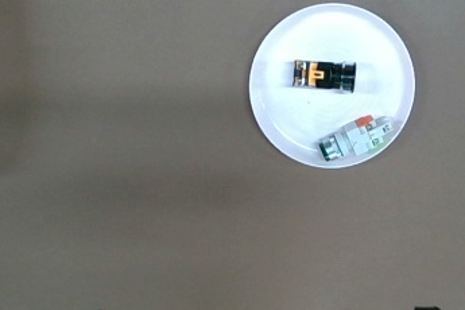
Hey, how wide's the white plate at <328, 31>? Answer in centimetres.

around 18.5 centimeters

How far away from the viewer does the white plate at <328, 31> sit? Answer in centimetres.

around 58.4 centimeters

